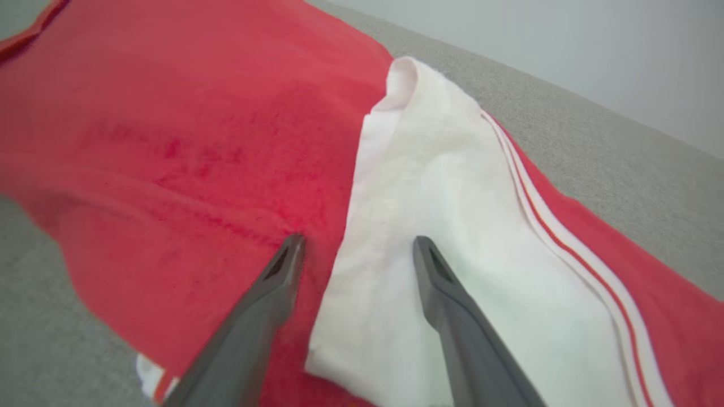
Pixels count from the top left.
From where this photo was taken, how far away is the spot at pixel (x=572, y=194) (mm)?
The depth is 171 mm.
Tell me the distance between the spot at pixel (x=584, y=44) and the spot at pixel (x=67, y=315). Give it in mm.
My estimate is 583 mm.
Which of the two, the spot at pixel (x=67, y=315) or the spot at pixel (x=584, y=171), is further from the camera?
The farther one is the spot at pixel (x=584, y=171).
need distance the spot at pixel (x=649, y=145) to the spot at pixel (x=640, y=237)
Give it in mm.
135 mm or so.
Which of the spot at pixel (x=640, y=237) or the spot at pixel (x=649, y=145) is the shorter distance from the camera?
The spot at pixel (x=640, y=237) is the nearer one.
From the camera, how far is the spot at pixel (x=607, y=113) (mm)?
It's roughly 254 mm from the lens.
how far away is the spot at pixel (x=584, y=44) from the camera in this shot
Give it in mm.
Roughly 380 mm.
